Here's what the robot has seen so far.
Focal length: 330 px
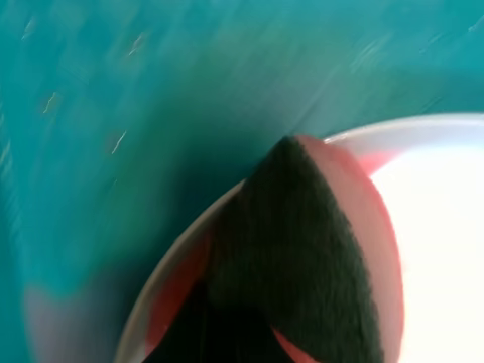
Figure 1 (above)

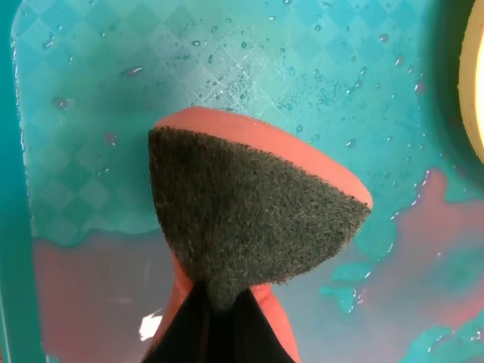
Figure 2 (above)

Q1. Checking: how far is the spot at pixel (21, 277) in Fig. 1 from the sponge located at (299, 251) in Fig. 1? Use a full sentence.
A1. The 3D distance between the spot at pixel (21, 277) in Fig. 1 and the sponge located at (299, 251) in Fig. 1 comes to 9.9 cm.

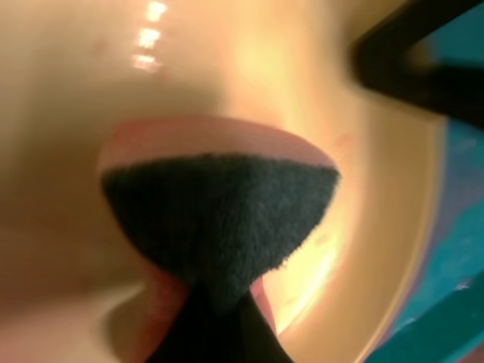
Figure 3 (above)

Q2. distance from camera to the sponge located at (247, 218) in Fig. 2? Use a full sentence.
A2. The sponge located at (247, 218) in Fig. 2 is at a depth of 7.5 cm.

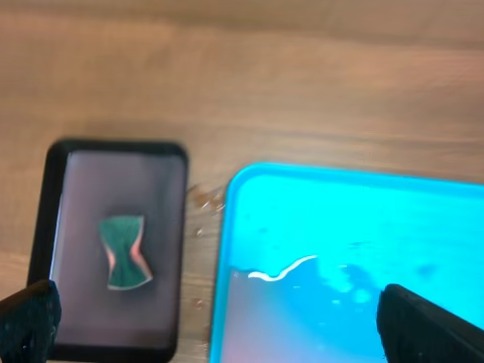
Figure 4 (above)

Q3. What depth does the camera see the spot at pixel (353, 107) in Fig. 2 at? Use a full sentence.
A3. Along the camera's viewing axis, the spot at pixel (353, 107) in Fig. 2 is 17.9 cm out.

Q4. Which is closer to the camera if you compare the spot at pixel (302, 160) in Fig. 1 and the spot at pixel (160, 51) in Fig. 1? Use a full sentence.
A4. Comparing how far the spot at pixel (302, 160) in Fig. 1 and the spot at pixel (160, 51) in Fig. 1 are from the camera, the nearer is the spot at pixel (302, 160) in Fig. 1.

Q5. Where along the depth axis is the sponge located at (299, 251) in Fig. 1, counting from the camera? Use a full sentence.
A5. The scene depth at the sponge located at (299, 251) in Fig. 1 is 7.8 cm.

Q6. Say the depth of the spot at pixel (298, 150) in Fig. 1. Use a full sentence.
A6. The z-distance from the camera to the spot at pixel (298, 150) in Fig. 1 is 8.4 cm.

